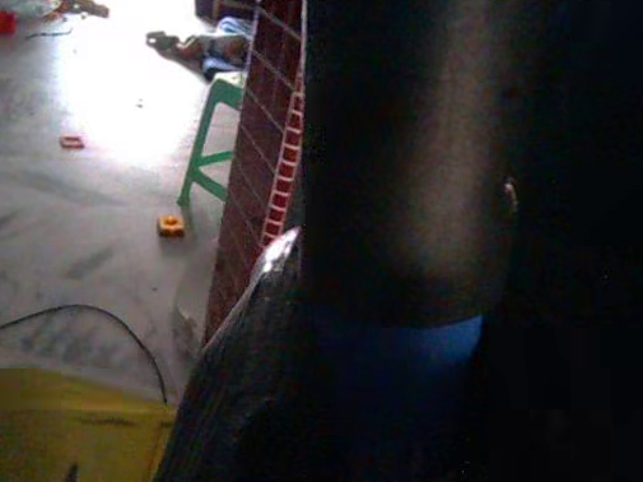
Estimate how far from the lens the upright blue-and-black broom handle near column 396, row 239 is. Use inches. About 2.4 inches.
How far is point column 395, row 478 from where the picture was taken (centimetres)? Point column 395, row 478 sits about 6.4 centimetres away.
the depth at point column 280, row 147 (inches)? 24.0 inches, roughly.
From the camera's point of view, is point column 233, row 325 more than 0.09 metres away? no
